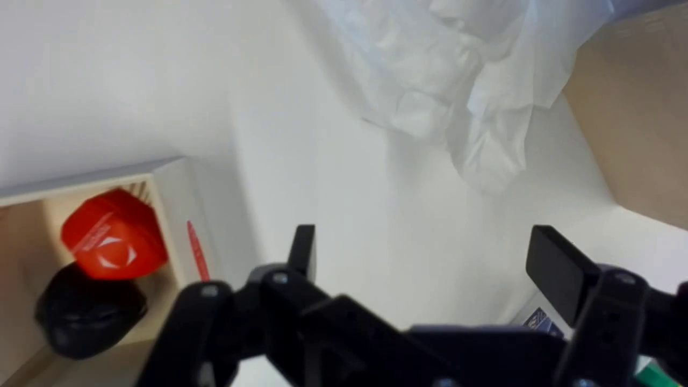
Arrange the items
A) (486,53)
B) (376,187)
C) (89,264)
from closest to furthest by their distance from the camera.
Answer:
(89,264), (486,53), (376,187)

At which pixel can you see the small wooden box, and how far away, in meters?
[176, 215], 0.225 meters

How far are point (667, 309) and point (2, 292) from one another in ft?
1.044

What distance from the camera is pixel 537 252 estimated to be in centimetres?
15.3

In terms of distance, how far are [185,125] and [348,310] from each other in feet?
0.690

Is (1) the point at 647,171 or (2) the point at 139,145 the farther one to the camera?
(2) the point at 139,145

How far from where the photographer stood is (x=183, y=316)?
97 mm

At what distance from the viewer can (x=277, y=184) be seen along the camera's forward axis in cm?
27.3

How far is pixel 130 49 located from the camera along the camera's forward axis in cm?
24.5

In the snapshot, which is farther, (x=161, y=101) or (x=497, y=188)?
(x=497, y=188)

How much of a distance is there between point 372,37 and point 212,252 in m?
0.177

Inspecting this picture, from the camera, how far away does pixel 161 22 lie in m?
0.243

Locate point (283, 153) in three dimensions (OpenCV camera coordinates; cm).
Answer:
(-4.3, -2.8, 26.8)

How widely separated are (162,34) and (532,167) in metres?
0.263

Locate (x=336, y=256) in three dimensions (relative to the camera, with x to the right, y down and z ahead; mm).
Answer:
(-7, 44, 289)

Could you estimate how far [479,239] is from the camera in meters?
0.293

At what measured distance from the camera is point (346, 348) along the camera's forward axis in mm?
82

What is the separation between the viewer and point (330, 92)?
0.259 m
